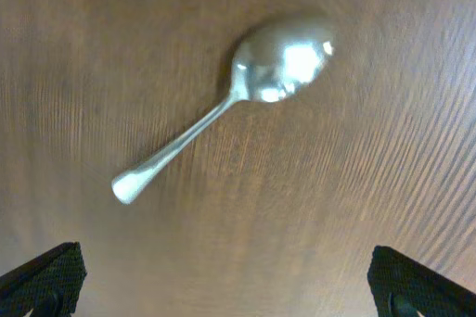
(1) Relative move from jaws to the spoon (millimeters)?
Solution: Right by 35 mm / up by 48 mm / forward by 114 mm.
